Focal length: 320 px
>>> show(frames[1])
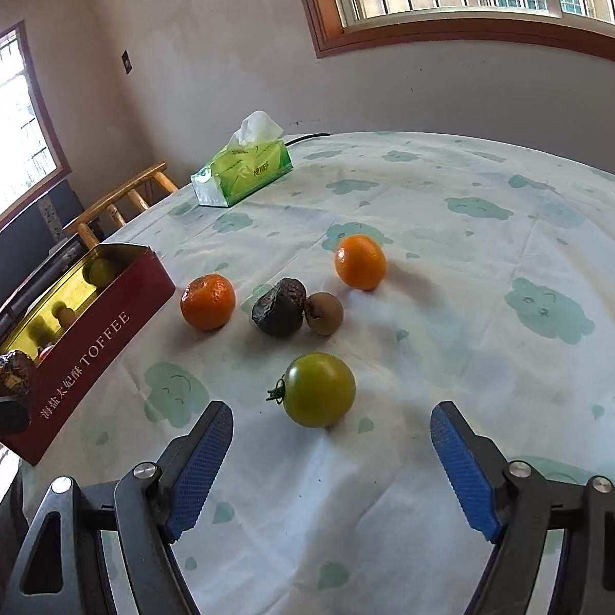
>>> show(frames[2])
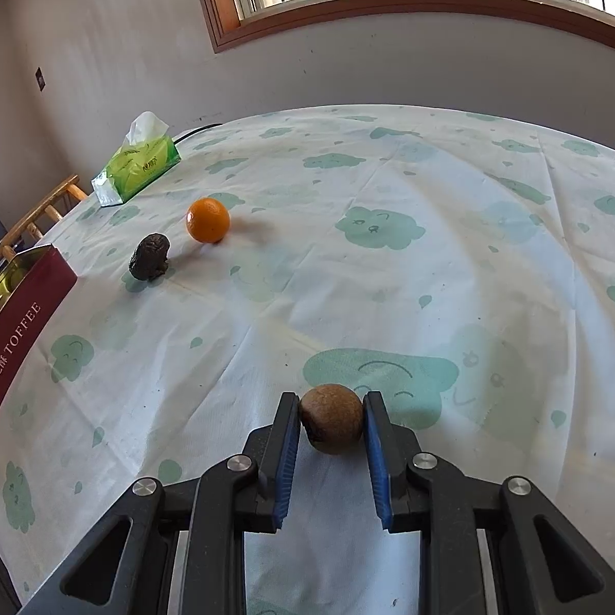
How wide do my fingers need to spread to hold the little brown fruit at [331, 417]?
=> Around 0.9 inches, I'd say.
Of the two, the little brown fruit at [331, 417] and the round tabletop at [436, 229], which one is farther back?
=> The round tabletop is deeper.
